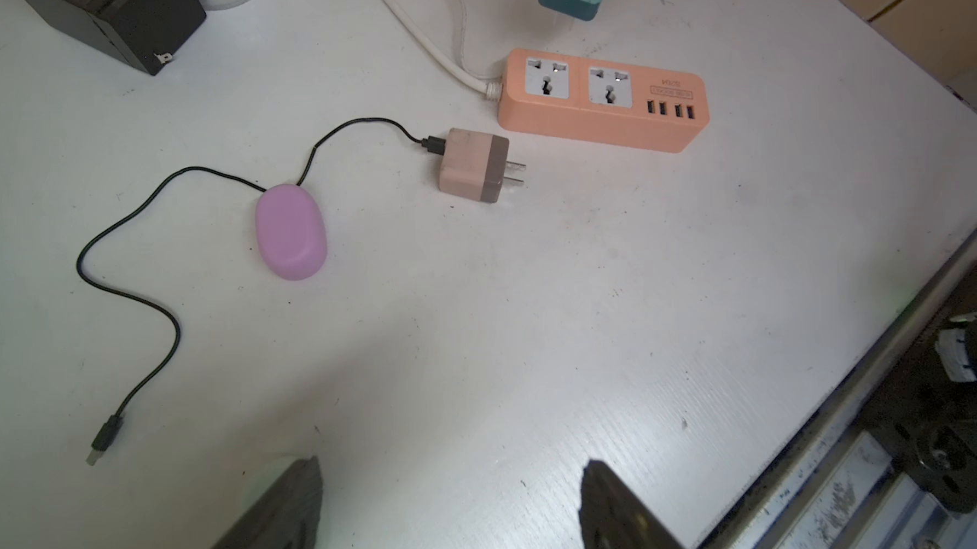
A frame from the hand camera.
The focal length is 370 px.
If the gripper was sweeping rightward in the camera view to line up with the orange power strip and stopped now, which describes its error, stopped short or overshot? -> stopped short
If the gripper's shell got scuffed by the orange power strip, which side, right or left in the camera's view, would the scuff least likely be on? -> left
